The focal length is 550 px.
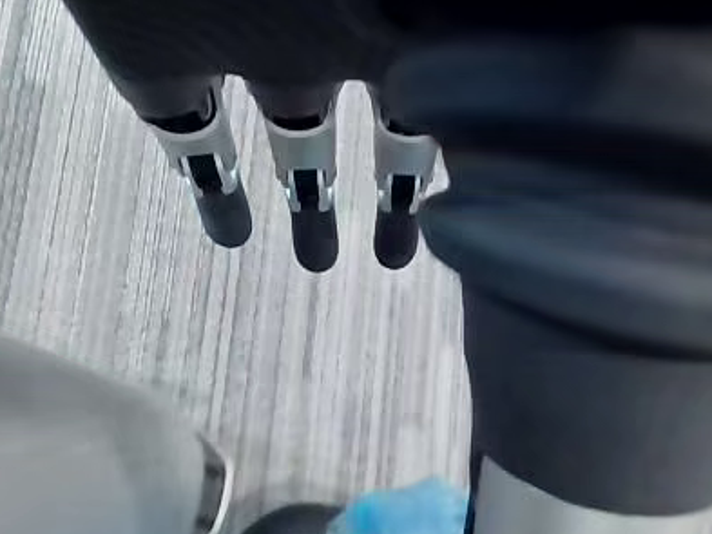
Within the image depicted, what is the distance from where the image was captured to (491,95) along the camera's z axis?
5.5cm

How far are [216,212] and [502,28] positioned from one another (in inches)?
5.17

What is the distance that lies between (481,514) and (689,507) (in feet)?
0.089

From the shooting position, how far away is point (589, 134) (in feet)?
0.164

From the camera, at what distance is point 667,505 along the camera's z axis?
55 mm

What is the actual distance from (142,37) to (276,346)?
1.390 ft

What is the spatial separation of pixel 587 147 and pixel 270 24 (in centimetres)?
4.5

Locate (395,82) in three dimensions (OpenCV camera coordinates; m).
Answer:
(0.005, -0.021, 0.068)

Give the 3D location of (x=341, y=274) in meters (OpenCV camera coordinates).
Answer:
(-0.013, 0.008, 0.533)

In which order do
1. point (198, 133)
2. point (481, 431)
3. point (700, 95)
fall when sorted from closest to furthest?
point (700, 95) → point (481, 431) → point (198, 133)

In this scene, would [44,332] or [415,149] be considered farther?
[44,332]

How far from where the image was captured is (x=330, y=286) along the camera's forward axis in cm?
52.7

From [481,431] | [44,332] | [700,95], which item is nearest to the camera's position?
[700,95]

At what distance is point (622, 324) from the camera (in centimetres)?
5.0

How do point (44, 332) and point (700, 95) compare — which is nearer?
point (700, 95)

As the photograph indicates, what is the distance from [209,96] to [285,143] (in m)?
0.039

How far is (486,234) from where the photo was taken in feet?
0.188

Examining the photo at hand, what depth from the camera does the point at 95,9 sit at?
0.086 meters

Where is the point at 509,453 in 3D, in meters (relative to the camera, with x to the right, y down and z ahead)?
(0.019, 0.023, 0.063)

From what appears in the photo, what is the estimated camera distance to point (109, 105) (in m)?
0.501

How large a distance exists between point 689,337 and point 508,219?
2.1cm

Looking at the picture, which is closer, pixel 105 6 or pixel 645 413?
pixel 645 413

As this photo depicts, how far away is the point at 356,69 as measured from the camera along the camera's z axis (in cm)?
7.8
